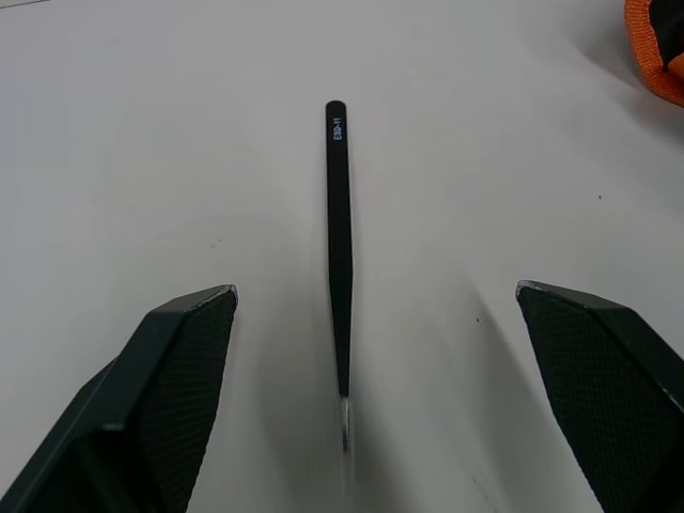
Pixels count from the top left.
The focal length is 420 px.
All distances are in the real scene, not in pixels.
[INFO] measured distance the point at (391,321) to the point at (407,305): 0.7 cm.
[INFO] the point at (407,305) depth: 12.3 cm.
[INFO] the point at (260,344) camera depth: 11.6 cm.
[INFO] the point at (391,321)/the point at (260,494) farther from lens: The point at (391,321).
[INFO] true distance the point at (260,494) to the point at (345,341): 4.2 cm.
